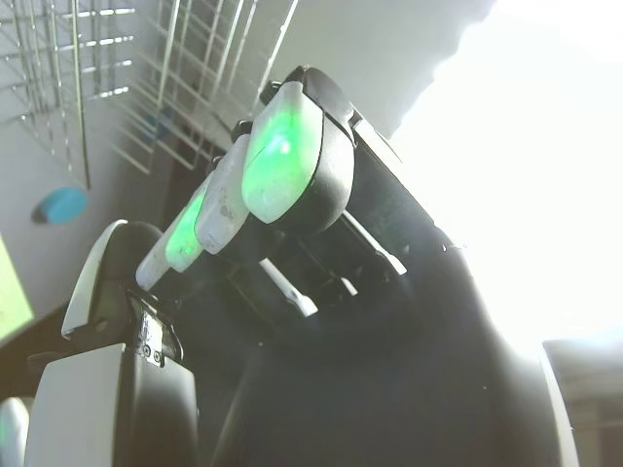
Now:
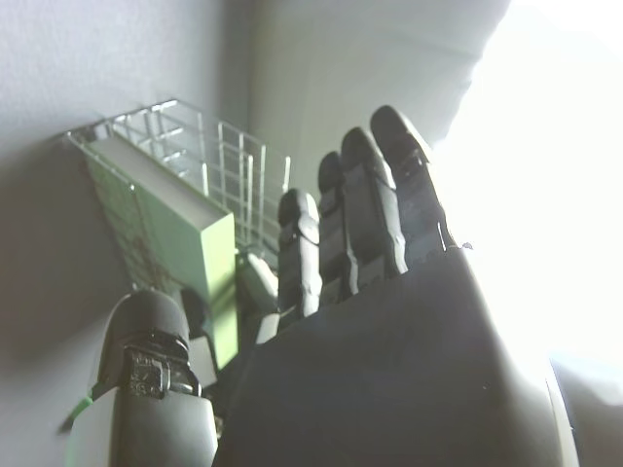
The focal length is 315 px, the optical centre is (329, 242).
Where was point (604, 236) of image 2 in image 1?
[582, 191]
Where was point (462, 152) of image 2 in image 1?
[498, 54]
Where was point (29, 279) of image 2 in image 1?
out of view
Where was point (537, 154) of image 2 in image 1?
[569, 82]
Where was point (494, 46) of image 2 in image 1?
out of view
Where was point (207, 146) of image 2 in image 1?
out of view
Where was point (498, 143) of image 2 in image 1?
[538, 56]
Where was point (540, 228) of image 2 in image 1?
[531, 167]
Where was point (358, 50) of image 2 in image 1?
out of view
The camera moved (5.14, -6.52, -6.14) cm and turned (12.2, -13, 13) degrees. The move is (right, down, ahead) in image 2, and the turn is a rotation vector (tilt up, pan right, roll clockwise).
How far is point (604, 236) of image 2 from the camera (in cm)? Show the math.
Same point in image 1: (582, 191)
Lens distortion: small
Without the rotation = (582, 191) rotated by (-12.2, 13, -13) degrees = (699, 178)
Disparity in x = 699 - 604 = 95 px
Pixels from centre = 699 - 329 = 370 px
Depth = (focal length * move right - pixels from centre * move ahead) / disparity = (315 * 5.14 - 370 * (-6.14)) / 95 = (1619.1 - (-2271.8)) / 95 = 3890.9 / 95 = 41.0 cm
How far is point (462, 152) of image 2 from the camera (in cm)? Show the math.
Same point in image 1: (498, 54)
Lens distortion: small
Without the rotation = (498, 54) rotated by (-12.2, 13, -13) degrees = (532, 77)
Disparity in y = 77 - 152 = -75 px
Pixels from centre = 77 - 242 = -165 px
Depth = (focal length * move down - pixels from centre * move ahead) / disparity = (315 * (-6.52) - (-165) * (-6.14)) / (-75) = (-2053.8 - 1013.1) / (-75) = -3066.9 / (-75) = 40.9 cm
